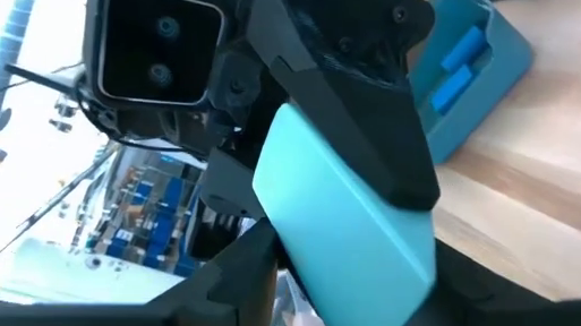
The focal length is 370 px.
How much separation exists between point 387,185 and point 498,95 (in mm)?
394

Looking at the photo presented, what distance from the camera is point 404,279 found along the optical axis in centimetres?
6.8

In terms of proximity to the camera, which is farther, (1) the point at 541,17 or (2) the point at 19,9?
(2) the point at 19,9

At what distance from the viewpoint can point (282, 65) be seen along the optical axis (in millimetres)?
106

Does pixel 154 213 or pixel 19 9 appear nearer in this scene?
pixel 19 9

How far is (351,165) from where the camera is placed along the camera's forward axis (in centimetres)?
8.4

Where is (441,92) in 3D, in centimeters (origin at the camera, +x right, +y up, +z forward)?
(19.6, 9.2, 47.9)

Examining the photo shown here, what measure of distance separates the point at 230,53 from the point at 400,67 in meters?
0.062

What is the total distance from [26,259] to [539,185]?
4647mm

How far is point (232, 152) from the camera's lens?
156 millimetres

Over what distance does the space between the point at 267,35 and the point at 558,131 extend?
1.121ft

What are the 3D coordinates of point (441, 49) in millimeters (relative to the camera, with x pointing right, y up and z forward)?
(206, 155, 502)

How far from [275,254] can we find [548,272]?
0.988 ft

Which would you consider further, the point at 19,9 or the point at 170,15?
the point at 19,9

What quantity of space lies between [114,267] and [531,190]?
4.549m

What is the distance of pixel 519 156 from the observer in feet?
1.203

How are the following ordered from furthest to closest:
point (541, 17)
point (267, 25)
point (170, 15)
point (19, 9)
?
1. point (19, 9)
2. point (541, 17)
3. point (170, 15)
4. point (267, 25)

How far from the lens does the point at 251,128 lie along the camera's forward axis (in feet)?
0.503

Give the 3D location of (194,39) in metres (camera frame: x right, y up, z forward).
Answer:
(-0.037, 0.047, 0.142)

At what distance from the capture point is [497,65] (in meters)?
0.390

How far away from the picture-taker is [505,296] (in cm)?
6.0

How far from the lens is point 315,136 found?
0.299ft

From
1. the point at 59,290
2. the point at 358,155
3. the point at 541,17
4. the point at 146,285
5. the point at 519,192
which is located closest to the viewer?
the point at 358,155
